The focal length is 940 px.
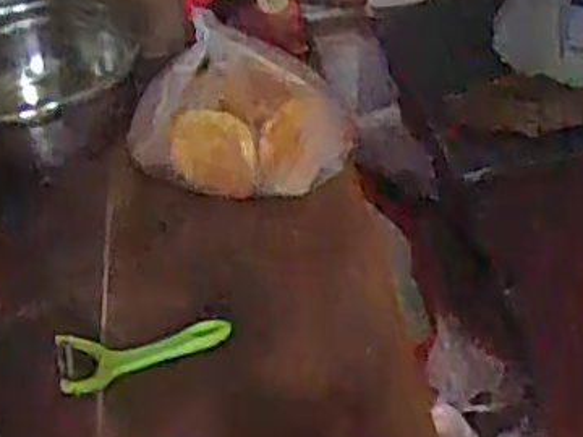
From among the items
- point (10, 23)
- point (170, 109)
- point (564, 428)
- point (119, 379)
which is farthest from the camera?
point (564, 428)

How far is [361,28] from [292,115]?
473mm

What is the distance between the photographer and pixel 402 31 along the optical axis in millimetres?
1384

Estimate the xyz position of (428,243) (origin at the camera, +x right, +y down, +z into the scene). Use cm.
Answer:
(19.0, 3.5, 131.1)

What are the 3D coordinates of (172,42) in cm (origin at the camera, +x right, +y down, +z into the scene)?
(-15.8, -23.2, 124.9)

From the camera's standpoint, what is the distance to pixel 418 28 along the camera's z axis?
1.381 meters

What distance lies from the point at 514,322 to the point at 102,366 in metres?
0.675

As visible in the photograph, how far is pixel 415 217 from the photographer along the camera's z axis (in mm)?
1312

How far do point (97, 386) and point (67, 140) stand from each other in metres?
0.330

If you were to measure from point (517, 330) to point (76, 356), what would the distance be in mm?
704

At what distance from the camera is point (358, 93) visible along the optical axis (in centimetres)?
145.2

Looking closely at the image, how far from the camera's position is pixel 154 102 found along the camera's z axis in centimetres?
93.0

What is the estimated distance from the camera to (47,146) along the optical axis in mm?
998

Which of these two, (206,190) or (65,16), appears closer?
(206,190)

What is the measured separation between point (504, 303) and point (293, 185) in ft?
1.386

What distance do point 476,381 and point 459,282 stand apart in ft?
0.524

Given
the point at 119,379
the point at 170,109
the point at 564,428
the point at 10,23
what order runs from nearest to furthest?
the point at 119,379 → the point at 170,109 → the point at 10,23 → the point at 564,428

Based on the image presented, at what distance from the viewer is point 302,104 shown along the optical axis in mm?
947

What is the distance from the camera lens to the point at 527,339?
128.4cm

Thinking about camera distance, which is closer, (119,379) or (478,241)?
(119,379)

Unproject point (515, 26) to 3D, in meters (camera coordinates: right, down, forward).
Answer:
(0.278, -0.238, 1.176)

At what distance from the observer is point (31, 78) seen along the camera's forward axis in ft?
3.759

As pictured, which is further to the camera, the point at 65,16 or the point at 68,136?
the point at 65,16
